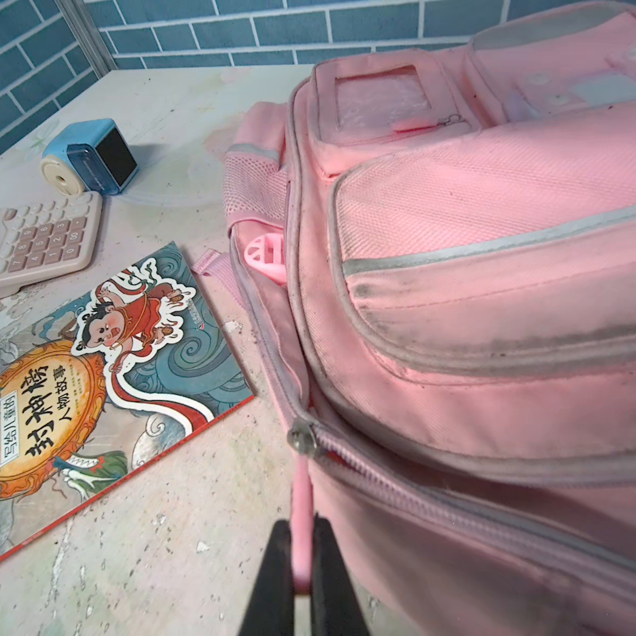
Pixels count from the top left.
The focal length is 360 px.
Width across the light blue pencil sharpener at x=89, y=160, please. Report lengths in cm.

10.0 cm

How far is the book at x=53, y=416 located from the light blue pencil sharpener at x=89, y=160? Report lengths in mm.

272 mm

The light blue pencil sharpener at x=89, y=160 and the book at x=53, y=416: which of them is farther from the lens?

the light blue pencil sharpener

